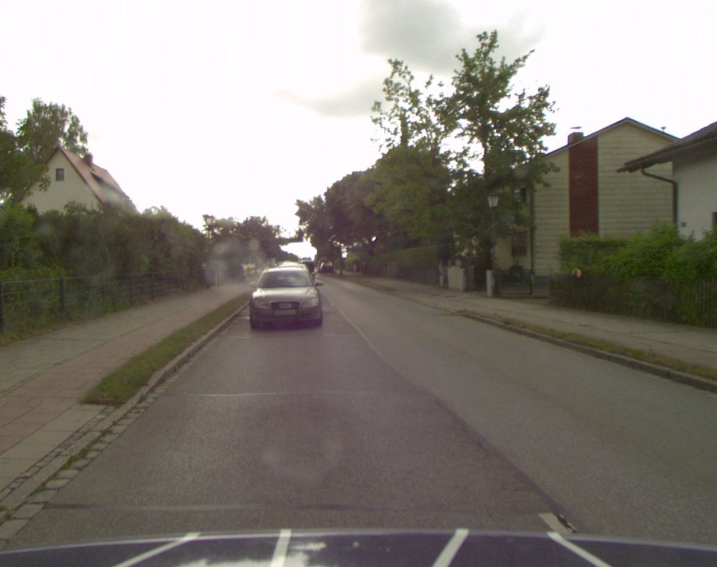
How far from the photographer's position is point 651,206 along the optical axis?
1163 inches

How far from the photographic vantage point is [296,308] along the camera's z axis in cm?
1170

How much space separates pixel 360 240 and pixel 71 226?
46.2m

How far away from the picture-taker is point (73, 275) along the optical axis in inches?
514

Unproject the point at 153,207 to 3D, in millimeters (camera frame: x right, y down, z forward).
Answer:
(-9582, -3474, 22811)

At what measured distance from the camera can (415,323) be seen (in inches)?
562

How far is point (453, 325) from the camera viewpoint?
13743 mm

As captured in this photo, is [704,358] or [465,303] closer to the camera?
[704,358]

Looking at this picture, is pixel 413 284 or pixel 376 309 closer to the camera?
pixel 376 309

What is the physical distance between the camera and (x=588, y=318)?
14.5m

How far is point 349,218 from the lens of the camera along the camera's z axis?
57.4 metres

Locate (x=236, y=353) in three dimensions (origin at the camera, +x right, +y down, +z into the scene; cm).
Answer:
(-237, 132, 964)

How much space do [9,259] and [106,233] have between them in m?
5.42

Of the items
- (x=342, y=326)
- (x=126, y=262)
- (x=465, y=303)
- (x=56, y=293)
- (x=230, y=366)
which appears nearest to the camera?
(x=230, y=366)

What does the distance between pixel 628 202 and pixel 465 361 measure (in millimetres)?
24352

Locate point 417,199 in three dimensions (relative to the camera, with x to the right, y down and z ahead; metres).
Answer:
(2.60, -4.11, 26.05)

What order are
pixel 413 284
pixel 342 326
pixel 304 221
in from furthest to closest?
pixel 304 221 → pixel 413 284 → pixel 342 326

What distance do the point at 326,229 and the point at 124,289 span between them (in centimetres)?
4139

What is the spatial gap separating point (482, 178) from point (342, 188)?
3609 cm

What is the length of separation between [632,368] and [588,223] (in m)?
23.0

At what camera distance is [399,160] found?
28.6 metres

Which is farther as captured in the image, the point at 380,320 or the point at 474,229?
the point at 474,229

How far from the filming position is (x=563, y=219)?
2904cm
